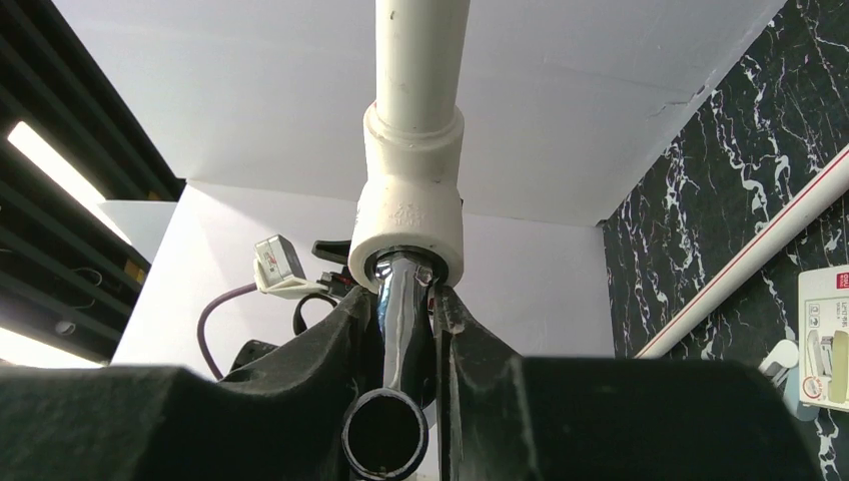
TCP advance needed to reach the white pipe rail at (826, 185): 19.7 centimeters.
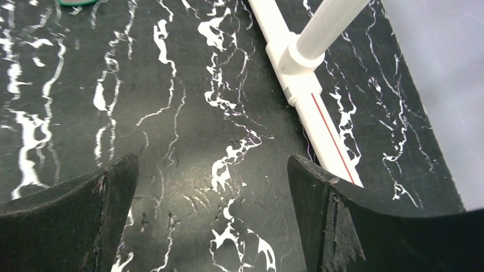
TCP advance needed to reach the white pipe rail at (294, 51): 11.3 centimeters.
